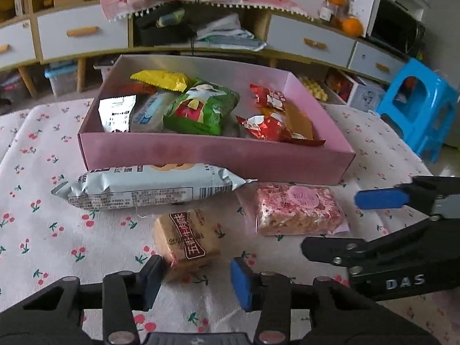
If a vertical line swept across the image from right to left, which would it hit last: the silver biscuit pack or the pink-white crispy bar? Answer: the silver biscuit pack
If my eyes are on the pink-white crispy bar and I'm where the camera is, should I glance right or left to spot the silver biscuit pack? Answer: left
